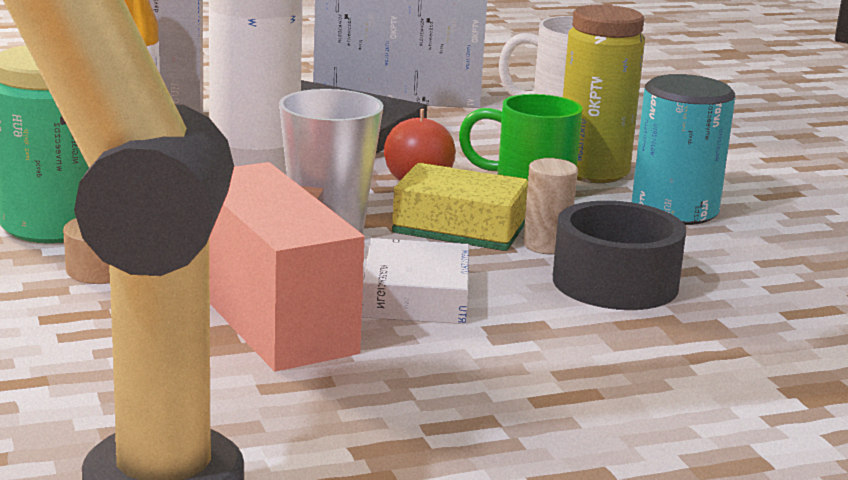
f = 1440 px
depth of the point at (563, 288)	105.0cm
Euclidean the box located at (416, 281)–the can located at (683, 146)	29.2cm
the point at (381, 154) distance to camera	131.5cm
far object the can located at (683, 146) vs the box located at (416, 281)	The can
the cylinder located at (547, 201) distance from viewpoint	110.0cm
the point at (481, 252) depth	111.5cm
